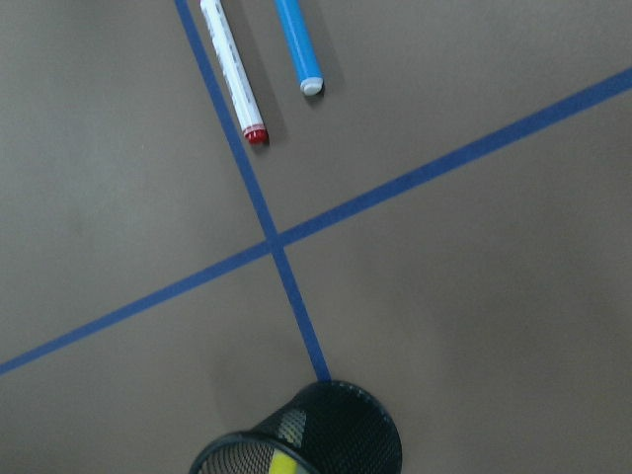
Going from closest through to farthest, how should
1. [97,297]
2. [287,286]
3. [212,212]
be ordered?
[287,286]
[212,212]
[97,297]

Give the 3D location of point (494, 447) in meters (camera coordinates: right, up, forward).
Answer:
(0.101, -0.121, 0.259)

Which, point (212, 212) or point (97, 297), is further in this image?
point (97, 297)

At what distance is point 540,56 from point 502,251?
0.353 ft

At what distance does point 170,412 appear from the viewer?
1.175 ft

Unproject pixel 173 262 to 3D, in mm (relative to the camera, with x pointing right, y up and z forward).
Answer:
(-111, -21, 354)

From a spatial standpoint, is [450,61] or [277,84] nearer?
[450,61]

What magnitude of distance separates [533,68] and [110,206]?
328 millimetres

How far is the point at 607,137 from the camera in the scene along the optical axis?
0.766 feet

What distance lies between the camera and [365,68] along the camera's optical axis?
0.943ft

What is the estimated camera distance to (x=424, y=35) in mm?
272

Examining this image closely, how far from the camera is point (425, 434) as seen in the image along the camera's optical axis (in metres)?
0.275

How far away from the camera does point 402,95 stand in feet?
0.912

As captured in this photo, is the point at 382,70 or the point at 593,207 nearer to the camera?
the point at 593,207

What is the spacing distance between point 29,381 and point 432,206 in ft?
1.336

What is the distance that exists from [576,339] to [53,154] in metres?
0.432

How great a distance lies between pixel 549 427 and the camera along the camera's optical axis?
247 mm

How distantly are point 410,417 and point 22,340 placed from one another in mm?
372

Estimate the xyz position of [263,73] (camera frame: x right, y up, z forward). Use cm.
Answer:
(-3.7, 11.3, 31.9)

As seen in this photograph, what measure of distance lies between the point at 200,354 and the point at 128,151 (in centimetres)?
17.4

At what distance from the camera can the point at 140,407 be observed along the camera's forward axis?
1.217ft

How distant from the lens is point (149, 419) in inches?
14.45

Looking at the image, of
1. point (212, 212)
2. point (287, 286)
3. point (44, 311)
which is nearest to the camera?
point (287, 286)
